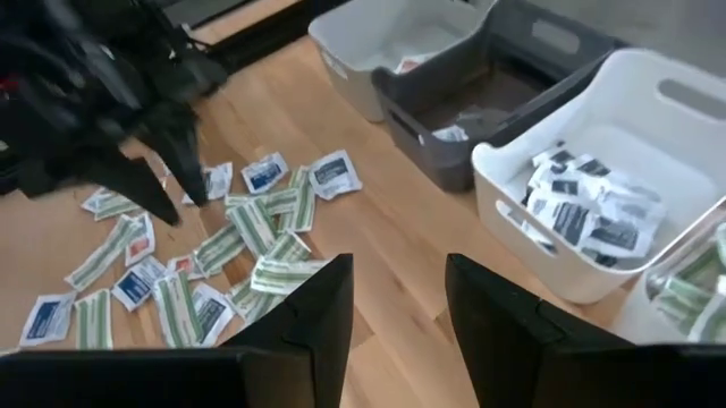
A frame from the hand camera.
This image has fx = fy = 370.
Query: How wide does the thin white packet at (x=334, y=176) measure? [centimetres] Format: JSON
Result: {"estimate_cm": 4.9}
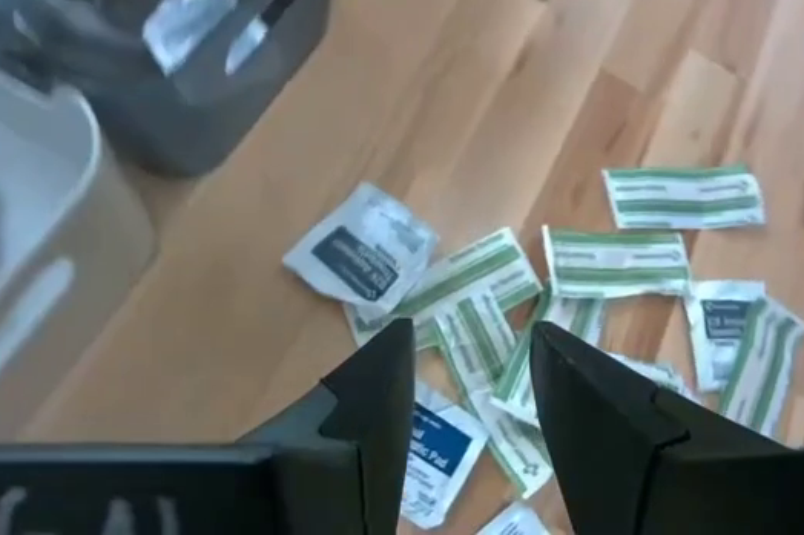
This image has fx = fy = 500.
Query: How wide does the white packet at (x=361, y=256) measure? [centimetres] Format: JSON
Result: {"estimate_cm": 5.0}
